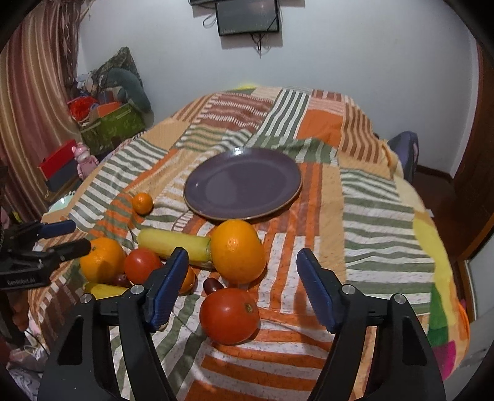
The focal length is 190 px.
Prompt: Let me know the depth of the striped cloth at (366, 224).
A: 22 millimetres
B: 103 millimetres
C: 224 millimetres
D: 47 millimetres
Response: C: 224 millimetres

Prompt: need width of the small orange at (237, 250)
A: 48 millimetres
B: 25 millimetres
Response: A: 48 millimetres

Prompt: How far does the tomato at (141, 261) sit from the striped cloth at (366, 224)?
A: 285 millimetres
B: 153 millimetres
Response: A: 285 millimetres

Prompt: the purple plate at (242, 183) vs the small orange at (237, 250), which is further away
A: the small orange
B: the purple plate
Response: B: the purple plate

